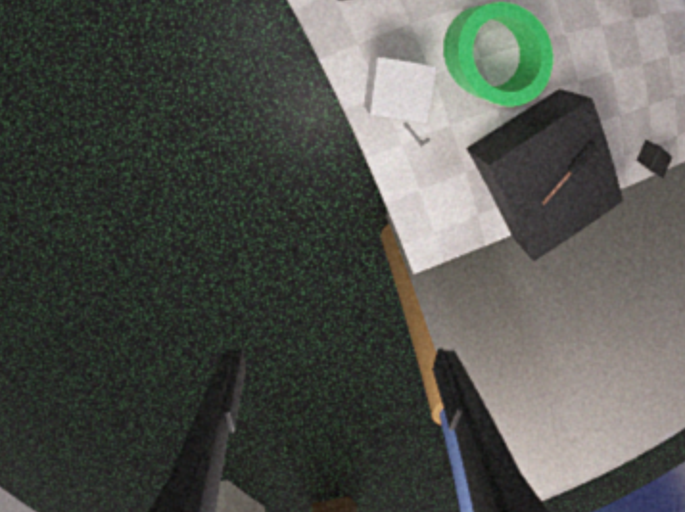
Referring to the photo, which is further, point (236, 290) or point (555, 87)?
point (236, 290)

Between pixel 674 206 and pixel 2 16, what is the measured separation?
1.860 m

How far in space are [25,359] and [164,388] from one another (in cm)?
75.7

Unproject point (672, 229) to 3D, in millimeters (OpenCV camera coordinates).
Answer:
(678, -69, 602)

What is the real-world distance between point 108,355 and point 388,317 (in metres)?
1.150

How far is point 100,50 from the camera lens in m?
0.835

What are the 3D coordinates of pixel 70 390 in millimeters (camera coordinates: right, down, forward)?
(-1319, 638, 1488)

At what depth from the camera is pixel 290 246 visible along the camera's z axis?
1.188m

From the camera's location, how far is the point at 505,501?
0.083 metres

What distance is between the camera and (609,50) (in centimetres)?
35.3

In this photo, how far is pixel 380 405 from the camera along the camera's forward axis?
5.232 ft

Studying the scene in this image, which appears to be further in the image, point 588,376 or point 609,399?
point 588,376

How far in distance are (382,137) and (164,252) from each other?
3.233 ft

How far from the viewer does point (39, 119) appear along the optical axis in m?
0.898

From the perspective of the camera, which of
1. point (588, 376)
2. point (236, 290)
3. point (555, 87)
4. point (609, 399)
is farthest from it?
point (236, 290)

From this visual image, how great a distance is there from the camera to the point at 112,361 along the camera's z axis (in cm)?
139.7

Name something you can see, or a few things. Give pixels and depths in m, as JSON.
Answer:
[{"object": "block", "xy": [655, 158], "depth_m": 0.388}, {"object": "box", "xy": [542, 163], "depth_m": 0.358}, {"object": "screwdriver", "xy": [576, 163], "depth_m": 0.348}, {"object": "cube", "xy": [400, 89], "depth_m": 0.330}]

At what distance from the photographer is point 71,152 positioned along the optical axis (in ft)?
3.174
